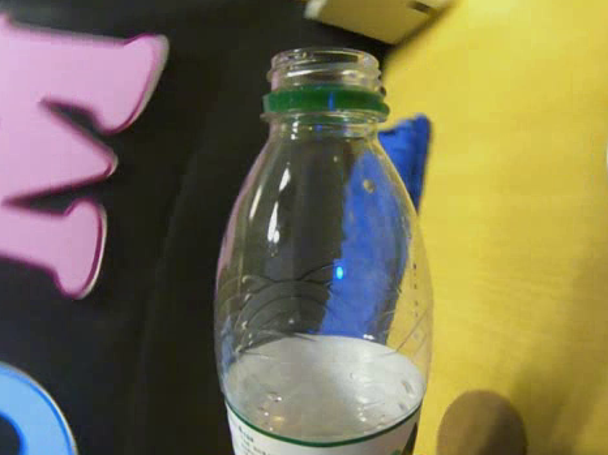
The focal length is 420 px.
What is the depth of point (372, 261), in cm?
9.8
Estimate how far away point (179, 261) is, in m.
0.484
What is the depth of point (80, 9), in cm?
38.2
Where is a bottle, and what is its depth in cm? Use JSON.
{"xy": [325, 292], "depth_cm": 9.6}
